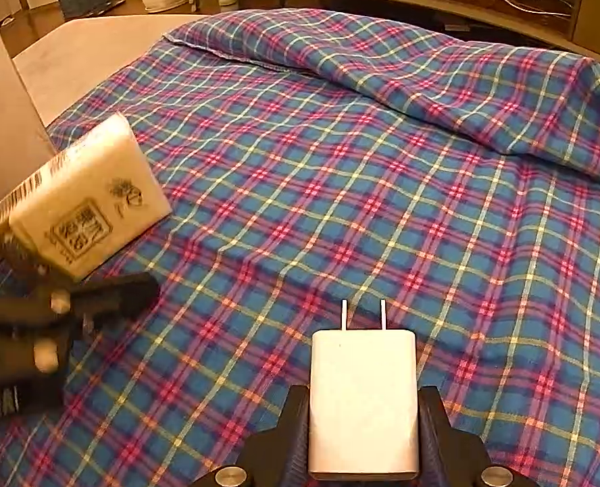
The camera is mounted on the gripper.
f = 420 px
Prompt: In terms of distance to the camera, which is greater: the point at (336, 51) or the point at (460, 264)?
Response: the point at (336, 51)

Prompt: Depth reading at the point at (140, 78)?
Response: around 29.1 centimetres

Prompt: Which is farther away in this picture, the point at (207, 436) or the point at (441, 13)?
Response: the point at (441, 13)

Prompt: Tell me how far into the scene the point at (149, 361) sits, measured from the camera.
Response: around 14.3 centimetres

